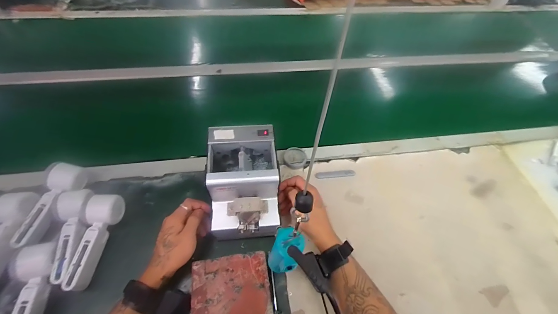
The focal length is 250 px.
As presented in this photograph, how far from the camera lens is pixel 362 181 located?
58.3 cm

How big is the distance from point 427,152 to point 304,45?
1.247 meters

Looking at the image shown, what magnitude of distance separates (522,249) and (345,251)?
16.05 inches

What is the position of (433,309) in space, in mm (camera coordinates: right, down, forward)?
(286, 282, 459)

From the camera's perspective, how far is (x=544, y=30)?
149.4 centimetres

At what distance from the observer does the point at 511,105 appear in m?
1.068

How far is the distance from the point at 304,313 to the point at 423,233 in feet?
0.981

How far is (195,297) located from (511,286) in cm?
60.3

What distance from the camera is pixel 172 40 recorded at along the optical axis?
63.56 inches

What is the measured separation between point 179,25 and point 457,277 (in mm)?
1827

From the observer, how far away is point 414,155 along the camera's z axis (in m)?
0.631

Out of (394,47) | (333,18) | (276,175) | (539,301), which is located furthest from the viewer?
(394,47)

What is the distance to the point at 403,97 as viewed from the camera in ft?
4.635

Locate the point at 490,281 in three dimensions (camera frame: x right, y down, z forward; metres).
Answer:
(0.415, 0.244, 0.489)

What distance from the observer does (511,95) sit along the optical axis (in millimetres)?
1052

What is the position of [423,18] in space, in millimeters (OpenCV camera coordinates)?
(863, -831, 1485)

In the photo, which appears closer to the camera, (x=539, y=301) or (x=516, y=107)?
(x=539, y=301)

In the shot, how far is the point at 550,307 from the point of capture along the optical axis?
46.8cm

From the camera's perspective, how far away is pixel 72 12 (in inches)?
33.85

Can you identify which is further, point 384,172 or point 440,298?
point 384,172

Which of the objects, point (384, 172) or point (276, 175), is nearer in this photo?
point (276, 175)

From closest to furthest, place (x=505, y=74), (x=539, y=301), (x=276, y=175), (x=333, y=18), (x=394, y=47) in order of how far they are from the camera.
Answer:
(x=276, y=175)
(x=539, y=301)
(x=505, y=74)
(x=333, y=18)
(x=394, y=47)

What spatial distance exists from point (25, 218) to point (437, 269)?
773 mm
